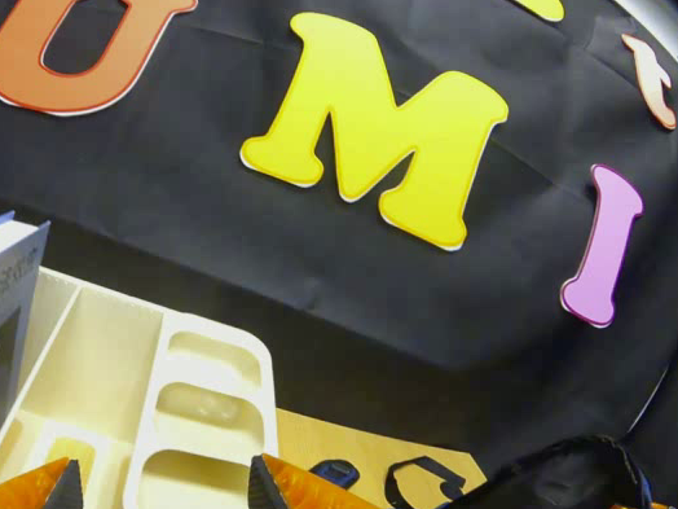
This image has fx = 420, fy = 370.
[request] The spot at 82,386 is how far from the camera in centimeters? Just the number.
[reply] 30.7
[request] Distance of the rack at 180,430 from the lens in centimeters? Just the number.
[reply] 24.0
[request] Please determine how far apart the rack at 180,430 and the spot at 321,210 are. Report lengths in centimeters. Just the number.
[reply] 38.8
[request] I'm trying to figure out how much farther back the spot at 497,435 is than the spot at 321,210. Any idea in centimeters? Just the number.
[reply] 13.9
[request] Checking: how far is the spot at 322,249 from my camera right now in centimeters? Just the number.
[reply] 56.6
